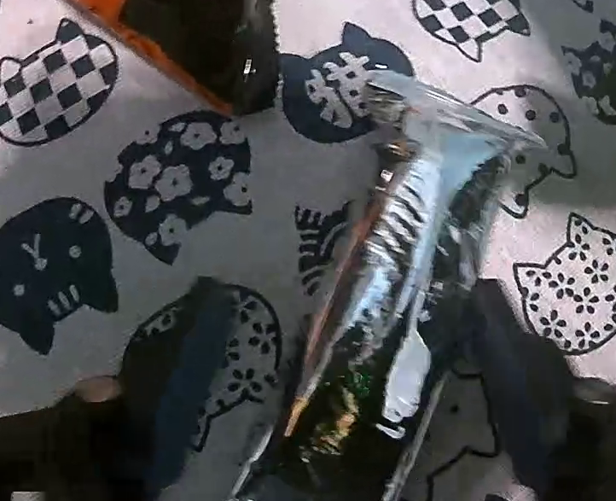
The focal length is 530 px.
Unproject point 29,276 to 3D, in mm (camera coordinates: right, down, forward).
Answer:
(-73, 10, 125)

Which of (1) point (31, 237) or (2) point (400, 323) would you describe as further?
(1) point (31, 237)

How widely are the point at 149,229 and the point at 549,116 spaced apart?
0.120 metres

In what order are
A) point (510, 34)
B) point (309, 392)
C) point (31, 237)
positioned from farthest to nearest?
point (510, 34) > point (31, 237) > point (309, 392)

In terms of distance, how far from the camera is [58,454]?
7.1cm

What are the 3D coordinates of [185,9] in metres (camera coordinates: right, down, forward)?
(-0.029, -0.054, 0.108)

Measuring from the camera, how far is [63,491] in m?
0.065

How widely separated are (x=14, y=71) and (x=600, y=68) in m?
0.187

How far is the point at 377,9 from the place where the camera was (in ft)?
0.474

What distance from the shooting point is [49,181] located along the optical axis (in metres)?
0.129

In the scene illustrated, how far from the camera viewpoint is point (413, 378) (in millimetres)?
104

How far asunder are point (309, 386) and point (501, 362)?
3.7 centimetres

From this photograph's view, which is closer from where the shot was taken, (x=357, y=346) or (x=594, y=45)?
(x=357, y=346)

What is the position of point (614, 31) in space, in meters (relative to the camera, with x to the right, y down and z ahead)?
(0.108, -0.073, 0.149)

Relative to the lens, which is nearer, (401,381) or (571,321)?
(401,381)

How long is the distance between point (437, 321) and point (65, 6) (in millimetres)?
136

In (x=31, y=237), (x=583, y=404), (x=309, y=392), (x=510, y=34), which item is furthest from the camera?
(x=510, y=34)

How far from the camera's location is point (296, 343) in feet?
0.423

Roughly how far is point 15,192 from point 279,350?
0.269 feet

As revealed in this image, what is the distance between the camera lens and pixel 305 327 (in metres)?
0.131

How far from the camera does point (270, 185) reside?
13.6 centimetres

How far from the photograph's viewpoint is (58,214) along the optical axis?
0.419 feet

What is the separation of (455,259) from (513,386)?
0.033 m
